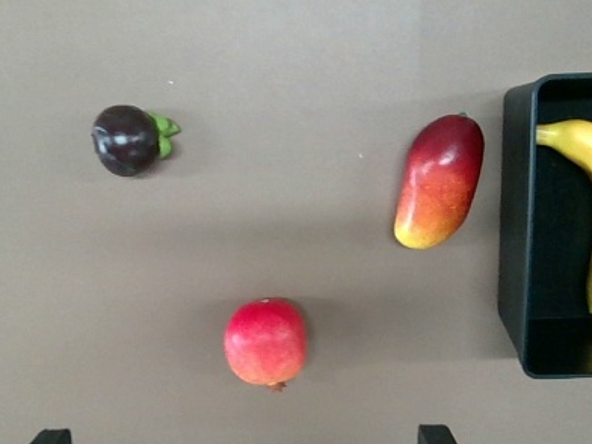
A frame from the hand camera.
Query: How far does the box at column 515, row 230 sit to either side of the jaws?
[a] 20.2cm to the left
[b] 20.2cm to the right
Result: b
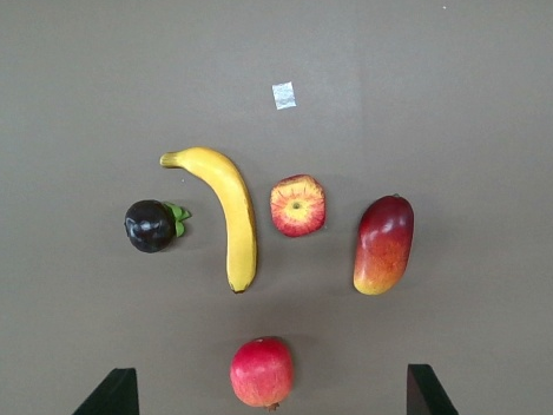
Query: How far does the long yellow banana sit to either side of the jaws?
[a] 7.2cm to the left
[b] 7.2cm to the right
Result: a
